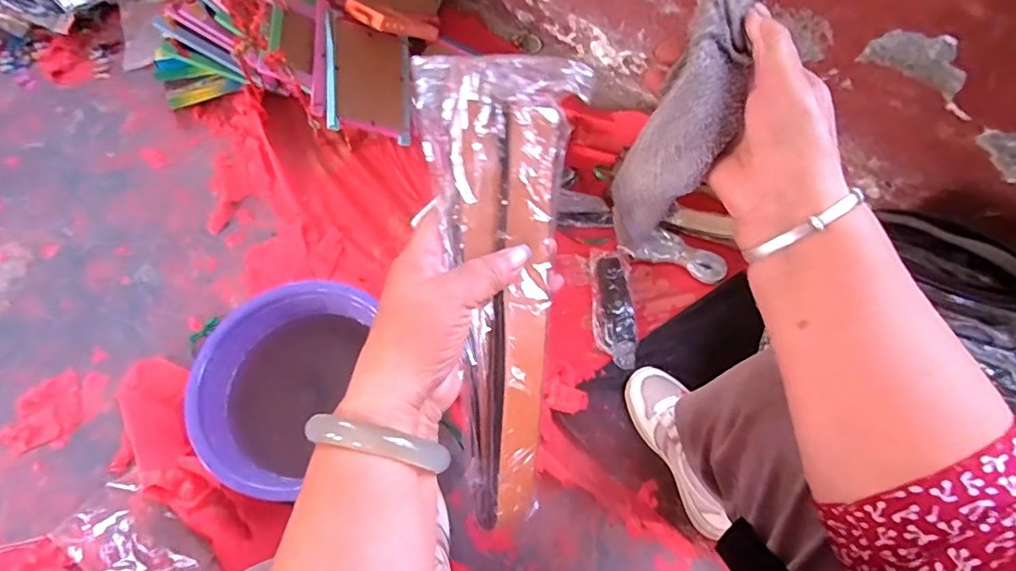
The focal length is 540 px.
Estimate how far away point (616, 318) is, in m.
0.865
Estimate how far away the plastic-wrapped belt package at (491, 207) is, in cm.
31.6
